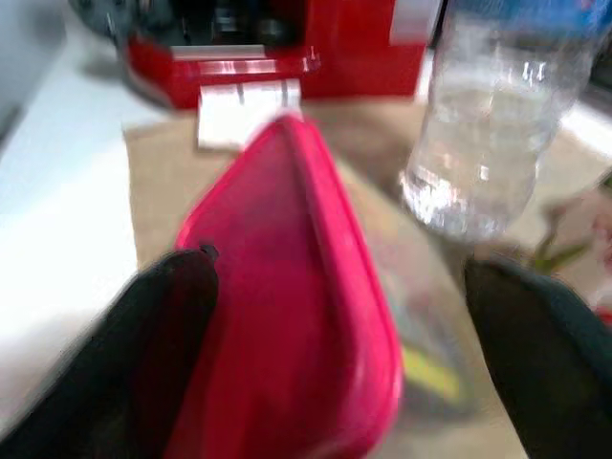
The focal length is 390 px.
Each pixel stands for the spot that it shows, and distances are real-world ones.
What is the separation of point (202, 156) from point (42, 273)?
0.381 feet

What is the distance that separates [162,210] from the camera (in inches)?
8.57

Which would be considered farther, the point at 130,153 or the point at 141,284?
the point at 130,153

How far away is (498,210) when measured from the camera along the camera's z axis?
0.195 metres

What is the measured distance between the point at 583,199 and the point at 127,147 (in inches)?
10.30

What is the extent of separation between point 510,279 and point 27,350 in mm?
175

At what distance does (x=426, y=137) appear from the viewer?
197mm

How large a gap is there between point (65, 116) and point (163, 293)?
298 millimetres

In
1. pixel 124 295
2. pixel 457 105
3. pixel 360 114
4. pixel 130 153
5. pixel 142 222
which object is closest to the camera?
pixel 124 295

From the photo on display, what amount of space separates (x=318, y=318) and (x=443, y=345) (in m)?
0.099

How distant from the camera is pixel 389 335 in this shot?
83mm

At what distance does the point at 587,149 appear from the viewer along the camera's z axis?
30.9 cm

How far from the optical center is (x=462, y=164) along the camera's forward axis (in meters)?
0.180

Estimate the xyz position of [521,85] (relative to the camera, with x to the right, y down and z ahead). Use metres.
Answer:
(0.086, -0.058, 0.155)

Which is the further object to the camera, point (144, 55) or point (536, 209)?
point (144, 55)

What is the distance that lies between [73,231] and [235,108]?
0.137 meters

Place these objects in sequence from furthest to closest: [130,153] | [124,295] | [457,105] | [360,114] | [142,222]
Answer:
[360,114] > [130,153] > [142,222] > [457,105] > [124,295]

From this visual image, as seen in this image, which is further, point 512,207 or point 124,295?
point 512,207

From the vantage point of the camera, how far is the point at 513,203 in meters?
0.196

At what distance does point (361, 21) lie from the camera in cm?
29.6

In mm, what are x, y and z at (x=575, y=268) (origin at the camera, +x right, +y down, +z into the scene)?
(92, 13, 131)

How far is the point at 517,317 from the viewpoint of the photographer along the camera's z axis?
76 millimetres

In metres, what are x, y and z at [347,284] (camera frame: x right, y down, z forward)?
(0.009, 0.012, 0.086)
